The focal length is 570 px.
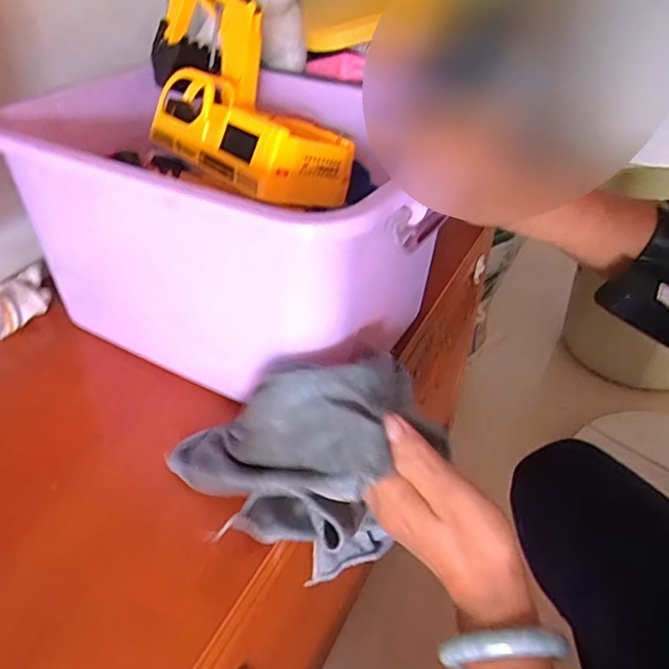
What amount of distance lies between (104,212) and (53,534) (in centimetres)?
21.3

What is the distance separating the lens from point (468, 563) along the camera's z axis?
1.058ft

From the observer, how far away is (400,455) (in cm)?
33.1

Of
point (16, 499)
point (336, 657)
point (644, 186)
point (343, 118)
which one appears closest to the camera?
point (16, 499)

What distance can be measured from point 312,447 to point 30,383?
0.273 meters

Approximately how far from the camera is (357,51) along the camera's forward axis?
0.561 metres

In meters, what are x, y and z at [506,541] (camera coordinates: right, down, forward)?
(0.096, 0.116, 0.326)

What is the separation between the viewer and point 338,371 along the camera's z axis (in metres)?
0.345

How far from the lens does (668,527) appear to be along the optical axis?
0.544 metres

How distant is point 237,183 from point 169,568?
26.9 centimetres

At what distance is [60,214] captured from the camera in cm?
42.5

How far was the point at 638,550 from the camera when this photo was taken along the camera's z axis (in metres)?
0.545

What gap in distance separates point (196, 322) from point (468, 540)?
0.765 ft

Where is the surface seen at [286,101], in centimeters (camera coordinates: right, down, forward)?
(-4.5, -21.5, 52.7)

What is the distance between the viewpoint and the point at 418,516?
32.7 centimetres

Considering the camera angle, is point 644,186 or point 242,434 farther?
point 644,186

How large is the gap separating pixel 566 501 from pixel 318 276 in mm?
380

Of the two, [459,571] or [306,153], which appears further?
[306,153]

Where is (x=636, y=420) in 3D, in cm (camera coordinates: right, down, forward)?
(50.6, 14.4, 97.8)

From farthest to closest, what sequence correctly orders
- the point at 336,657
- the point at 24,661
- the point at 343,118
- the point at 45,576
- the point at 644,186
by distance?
1. the point at 644,186
2. the point at 336,657
3. the point at 343,118
4. the point at 45,576
5. the point at 24,661

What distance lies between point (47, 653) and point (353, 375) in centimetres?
22.3

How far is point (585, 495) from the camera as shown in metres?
0.578
